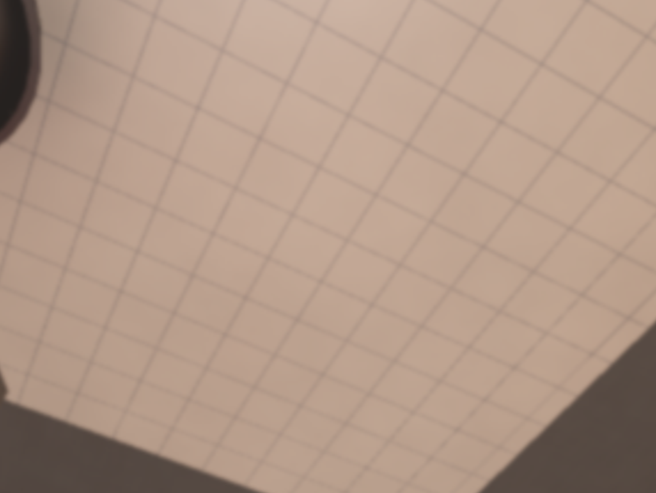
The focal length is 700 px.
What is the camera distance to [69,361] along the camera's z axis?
0.306 metres

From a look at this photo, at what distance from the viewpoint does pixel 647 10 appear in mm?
198

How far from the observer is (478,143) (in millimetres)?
228

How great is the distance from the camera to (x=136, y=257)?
0.270 metres

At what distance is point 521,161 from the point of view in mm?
230

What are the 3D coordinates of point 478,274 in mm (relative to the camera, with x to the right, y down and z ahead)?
(57, 11, 258)

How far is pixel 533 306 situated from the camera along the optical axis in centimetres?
26.4

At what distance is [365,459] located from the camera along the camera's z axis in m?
0.325

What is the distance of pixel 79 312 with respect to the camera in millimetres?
289

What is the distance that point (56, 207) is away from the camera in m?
0.261
